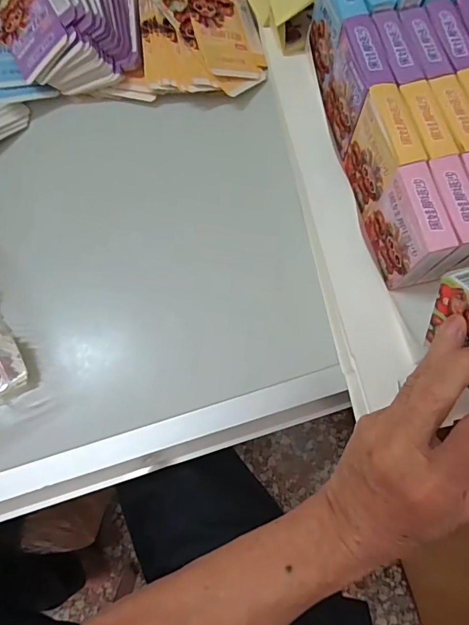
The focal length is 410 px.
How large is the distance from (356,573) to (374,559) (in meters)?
0.014

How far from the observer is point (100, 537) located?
0.950 m

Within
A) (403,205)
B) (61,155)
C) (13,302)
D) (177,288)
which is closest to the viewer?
(403,205)

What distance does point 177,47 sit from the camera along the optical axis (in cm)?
42.9

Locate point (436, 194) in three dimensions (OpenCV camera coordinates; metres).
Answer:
(0.137, -0.081, 0.277)

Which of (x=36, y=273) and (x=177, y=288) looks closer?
(x=36, y=273)

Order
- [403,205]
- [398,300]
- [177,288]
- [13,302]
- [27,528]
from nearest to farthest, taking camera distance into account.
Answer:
1. [403,205]
2. [398,300]
3. [13,302]
4. [177,288]
5. [27,528]

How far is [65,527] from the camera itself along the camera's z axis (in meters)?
0.726

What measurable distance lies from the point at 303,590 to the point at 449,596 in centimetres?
47.9

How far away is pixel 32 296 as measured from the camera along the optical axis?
431 mm

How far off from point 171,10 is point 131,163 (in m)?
0.161

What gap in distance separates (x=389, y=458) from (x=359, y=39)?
299 millimetres

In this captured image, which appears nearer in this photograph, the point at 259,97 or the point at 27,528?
the point at 259,97

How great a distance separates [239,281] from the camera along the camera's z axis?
0.574m

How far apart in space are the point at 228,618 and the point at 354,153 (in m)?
0.357

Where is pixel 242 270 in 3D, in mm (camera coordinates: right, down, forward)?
(12, -59, 572)

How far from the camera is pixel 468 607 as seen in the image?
558 mm

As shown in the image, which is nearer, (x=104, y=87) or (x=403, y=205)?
(x=403, y=205)

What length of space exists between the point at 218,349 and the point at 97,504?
0.415 m

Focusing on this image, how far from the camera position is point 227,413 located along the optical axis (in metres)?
0.399

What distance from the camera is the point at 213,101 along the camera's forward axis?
44.0 centimetres

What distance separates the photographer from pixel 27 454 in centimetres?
38.9

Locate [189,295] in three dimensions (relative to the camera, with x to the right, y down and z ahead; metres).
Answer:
(-0.062, -0.023, 0.558)
